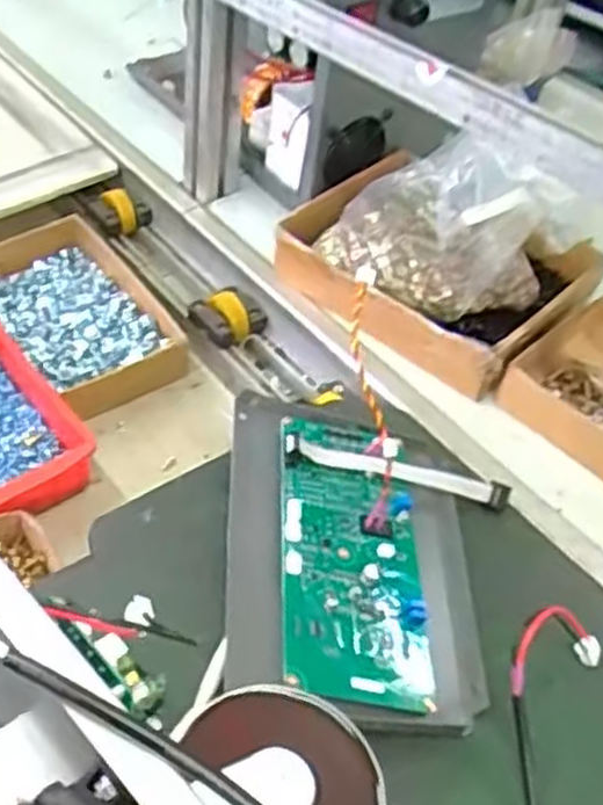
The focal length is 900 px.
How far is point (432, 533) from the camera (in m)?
0.56
